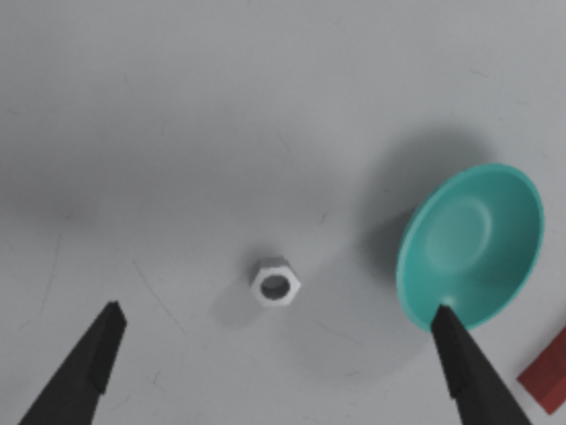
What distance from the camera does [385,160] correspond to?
0.517ft

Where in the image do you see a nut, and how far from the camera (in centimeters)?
(274,293), 16.6 centimeters

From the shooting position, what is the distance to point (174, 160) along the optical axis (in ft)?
0.48

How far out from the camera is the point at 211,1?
126mm

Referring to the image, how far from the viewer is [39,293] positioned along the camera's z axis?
0.510 ft

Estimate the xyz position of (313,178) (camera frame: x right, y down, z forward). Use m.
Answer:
(0.013, -0.014, 0.156)

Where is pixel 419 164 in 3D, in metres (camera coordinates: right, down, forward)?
(0.062, -0.021, 0.161)

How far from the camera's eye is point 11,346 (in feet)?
0.54

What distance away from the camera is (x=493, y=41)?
0.15 meters

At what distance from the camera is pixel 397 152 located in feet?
0.52

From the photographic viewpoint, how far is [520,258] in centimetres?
16.6

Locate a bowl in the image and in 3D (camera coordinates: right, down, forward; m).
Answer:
[470, 246], at (0.096, 0.019, 0.175)
